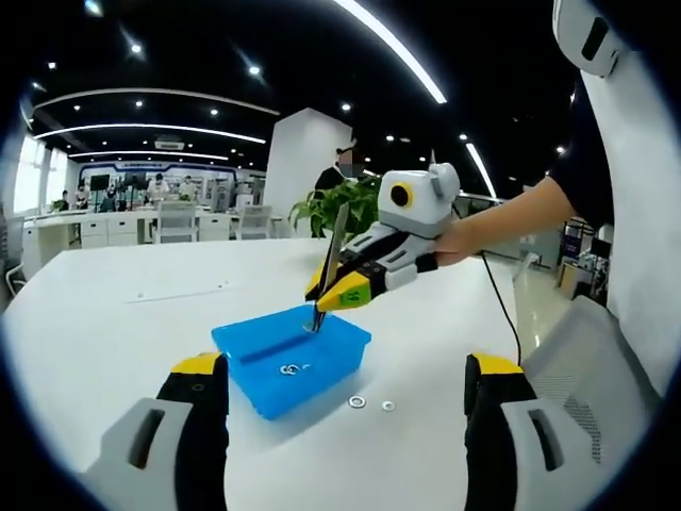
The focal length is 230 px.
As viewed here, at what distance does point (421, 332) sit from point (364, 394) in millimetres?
205

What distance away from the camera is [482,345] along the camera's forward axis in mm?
344

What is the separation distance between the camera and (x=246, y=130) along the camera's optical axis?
4.099 metres

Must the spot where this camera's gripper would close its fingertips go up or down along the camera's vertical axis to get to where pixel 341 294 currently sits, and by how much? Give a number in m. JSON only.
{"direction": "up", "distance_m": 0.027}

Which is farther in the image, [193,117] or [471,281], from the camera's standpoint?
[193,117]

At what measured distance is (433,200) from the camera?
0.686ft

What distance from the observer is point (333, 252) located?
0.189m

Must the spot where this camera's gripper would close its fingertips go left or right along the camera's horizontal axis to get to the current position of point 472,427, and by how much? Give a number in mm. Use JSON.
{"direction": "right", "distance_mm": 44}

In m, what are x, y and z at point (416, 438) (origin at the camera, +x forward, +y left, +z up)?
(0.161, -0.072, -0.181)

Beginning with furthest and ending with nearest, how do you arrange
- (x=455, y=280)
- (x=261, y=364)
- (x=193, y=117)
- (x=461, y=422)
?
(x=193, y=117)
(x=455, y=280)
(x=261, y=364)
(x=461, y=422)

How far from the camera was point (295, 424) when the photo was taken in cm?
17.1

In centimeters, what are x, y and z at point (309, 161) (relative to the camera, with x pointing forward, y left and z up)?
(319.2, 54.6, 146.0)

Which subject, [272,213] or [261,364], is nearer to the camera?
[261,364]

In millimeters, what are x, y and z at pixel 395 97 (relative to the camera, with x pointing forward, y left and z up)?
(2684, -754, 2381)

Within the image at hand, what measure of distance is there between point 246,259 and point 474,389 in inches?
30.92

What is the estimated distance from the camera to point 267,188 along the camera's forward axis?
361.9 centimetres

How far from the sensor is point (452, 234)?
9.62 inches

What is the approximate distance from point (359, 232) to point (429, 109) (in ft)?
10.764

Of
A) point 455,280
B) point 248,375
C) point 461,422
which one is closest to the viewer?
point 461,422

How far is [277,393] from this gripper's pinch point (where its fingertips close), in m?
0.102

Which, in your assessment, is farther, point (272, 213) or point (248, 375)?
point (272, 213)

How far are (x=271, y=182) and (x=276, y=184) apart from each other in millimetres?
165

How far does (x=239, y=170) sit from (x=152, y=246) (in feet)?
18.055

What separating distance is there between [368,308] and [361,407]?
286 mm

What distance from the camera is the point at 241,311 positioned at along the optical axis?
379 millimetres

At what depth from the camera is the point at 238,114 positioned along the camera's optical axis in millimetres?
3441

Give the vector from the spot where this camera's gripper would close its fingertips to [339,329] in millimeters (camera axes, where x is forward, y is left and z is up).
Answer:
(189, 10, -44)
